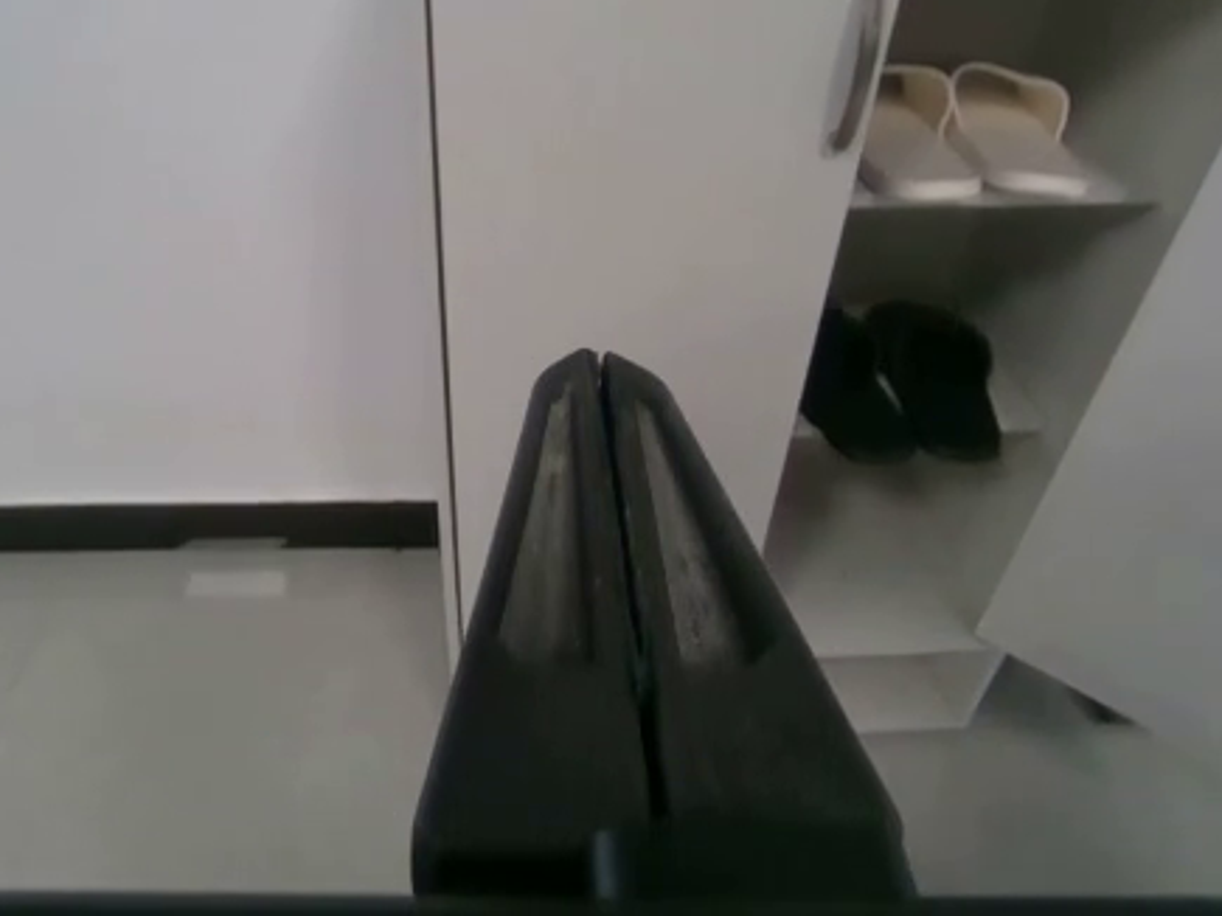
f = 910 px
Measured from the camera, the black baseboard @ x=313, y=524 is 102.8 cm away.
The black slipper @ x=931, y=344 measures 8.3 cm across.
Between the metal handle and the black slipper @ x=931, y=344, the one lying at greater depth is the black slipper.
